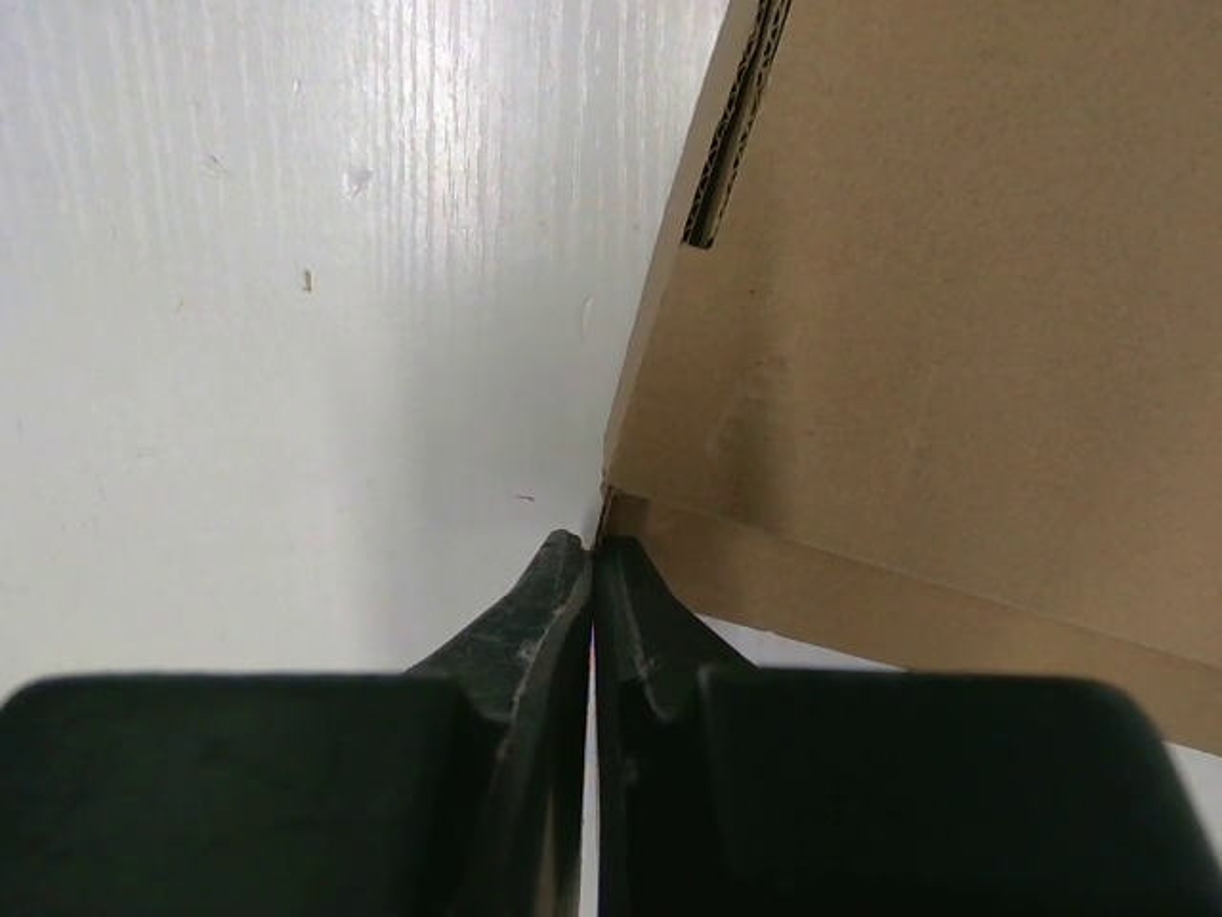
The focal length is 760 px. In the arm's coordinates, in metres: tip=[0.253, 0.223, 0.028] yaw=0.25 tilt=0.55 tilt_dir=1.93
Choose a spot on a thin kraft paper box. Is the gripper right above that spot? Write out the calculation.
Thin kraft paper box: at (913, 434)
Going straight down, the gripper lands at: (601, 515)
Offset right in the picture ~ 0.053 m
Offset up in the picture ~ 0.029 m
Picture right, in the arm's axes = (cos(yaw), sin(yaw)) = (cos(0.25), sin(0.25)) = (0.969, 0.247)
Picture up, in the arm's axes = (-sin(yaw), cos(yaw)) = (-0.247, 0.969)
Move = offset right * picture right + offset up * picture up = 0.053 * (0.969, 0.247) + 0.029 * (-0.247, 0.969) = (0.044, 0.041) m
New position = tip + move = (0.253, 0.223) + (0.044, 0.041) = (0.297, 0.264) m
Distance to move = sqrt(0.044**2 + 0.041**2) = 0.060 m
Lined up (within 0.02 m)? 0.060 >= 0.02, so no
